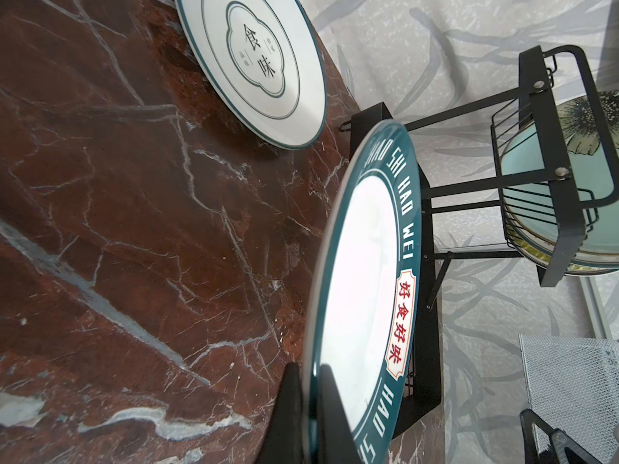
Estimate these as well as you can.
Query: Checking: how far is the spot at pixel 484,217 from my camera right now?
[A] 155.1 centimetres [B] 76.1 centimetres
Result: [B] 76.1 centimetres
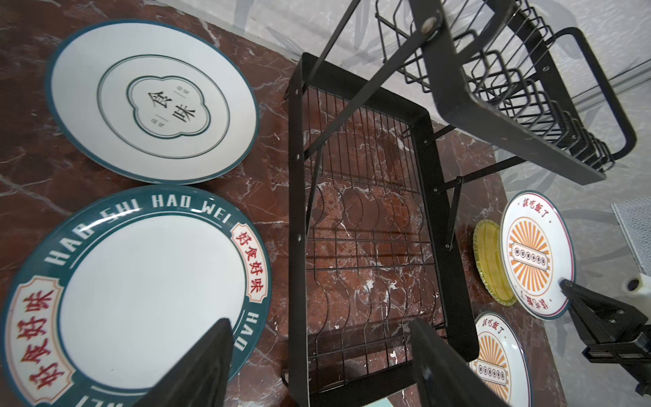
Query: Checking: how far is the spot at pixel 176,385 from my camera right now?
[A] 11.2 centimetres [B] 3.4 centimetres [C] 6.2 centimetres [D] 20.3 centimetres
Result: [C] 6.2 centimetres
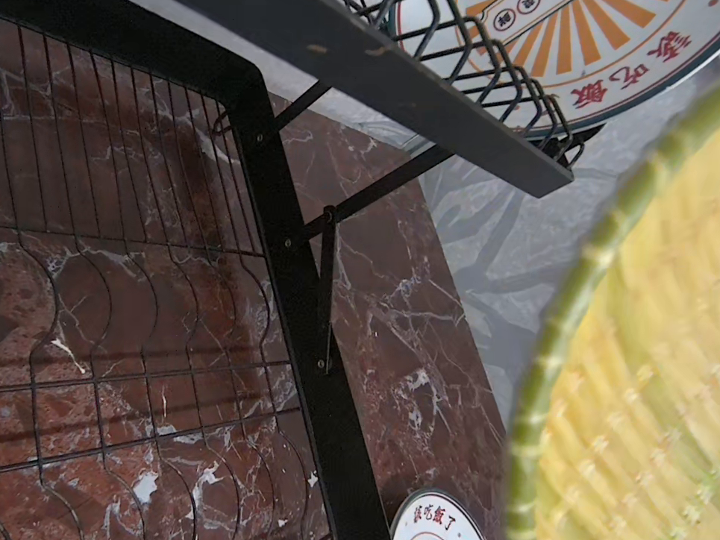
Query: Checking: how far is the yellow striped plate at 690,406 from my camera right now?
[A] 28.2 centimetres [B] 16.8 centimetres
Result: [B] 16.8 centimetres
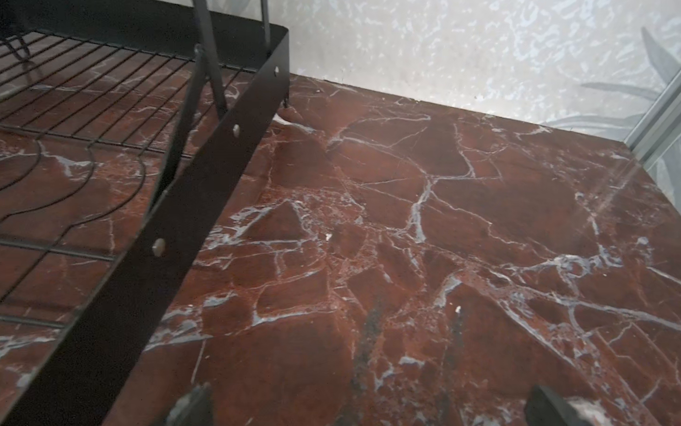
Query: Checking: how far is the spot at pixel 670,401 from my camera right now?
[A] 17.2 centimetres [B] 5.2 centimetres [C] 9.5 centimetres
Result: [A] 17.2 centimetres
